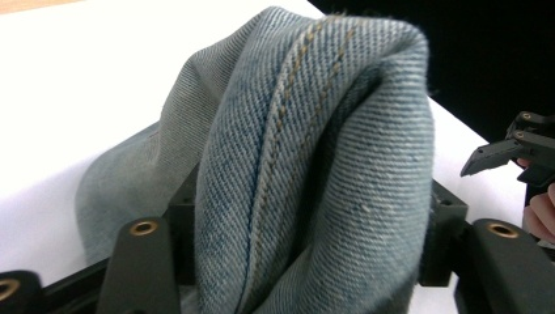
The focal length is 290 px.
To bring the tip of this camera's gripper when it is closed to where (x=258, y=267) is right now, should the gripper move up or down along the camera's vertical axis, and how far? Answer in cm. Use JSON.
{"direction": "down", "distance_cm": 2.0}

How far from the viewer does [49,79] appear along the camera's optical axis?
0.22 meters

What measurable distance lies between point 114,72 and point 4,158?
4.10 inches

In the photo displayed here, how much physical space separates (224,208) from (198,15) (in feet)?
1.07

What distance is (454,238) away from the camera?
76 millimetres

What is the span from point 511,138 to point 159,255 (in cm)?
26.1

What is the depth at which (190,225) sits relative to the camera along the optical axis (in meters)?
0.08

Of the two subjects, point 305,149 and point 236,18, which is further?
point 236,18

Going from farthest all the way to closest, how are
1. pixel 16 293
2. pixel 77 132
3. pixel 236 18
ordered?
pixel 236 18 > pixel 77 132 > pixel 16 293

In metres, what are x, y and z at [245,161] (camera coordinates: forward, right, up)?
(0.065, -0.007, -0.001)

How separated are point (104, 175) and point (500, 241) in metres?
0.19

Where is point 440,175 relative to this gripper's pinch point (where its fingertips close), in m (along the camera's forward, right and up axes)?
(0.217, 0.181, -0.014)

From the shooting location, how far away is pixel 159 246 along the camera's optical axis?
0.212 feet

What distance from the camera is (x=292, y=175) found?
6.6cm

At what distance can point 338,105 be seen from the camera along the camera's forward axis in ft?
0.20

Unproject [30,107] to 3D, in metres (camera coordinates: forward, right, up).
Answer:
(0.201, -0.176, 0.035)

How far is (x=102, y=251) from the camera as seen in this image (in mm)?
163

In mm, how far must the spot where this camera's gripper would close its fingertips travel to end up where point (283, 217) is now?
46

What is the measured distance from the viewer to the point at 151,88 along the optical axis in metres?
0.25

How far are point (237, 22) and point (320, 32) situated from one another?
328 millimetres

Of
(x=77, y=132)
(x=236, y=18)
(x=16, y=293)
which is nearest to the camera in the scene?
(x=16, y=293)

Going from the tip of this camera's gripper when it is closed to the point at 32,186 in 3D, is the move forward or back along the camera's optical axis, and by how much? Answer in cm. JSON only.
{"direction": "forward", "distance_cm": 6.2}

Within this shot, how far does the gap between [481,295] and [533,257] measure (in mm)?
14

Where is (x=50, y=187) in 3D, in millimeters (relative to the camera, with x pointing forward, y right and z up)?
(178, -144, -19)

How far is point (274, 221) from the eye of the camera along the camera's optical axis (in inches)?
2.71

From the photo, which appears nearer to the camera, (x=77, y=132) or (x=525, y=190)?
(x=77, y=132)
